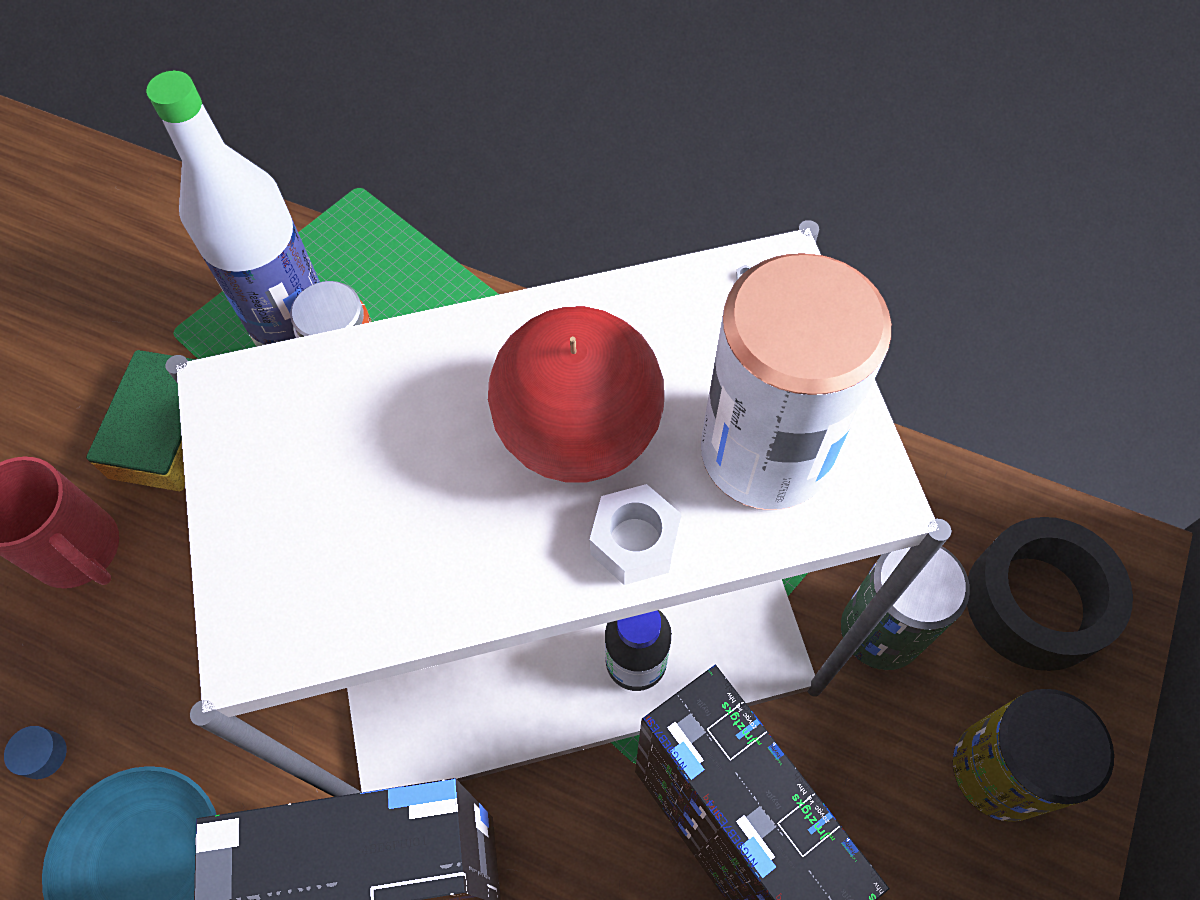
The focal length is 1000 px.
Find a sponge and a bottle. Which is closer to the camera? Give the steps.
Sponge: pixel (142, 427), depth ≈ 84.9 cm
Bottle: pixel (638, 650), depth ≈ 69.4 cm
Depths: 69.4 < 84.9
Closer to the camera: bottle
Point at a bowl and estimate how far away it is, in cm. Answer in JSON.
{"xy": [128, 839], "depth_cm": 73.9}
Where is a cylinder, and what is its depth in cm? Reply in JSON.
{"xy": [35, 752], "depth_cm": 75.1}
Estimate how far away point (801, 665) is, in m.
0.776
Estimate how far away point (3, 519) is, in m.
0.803
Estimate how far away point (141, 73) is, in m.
1.939
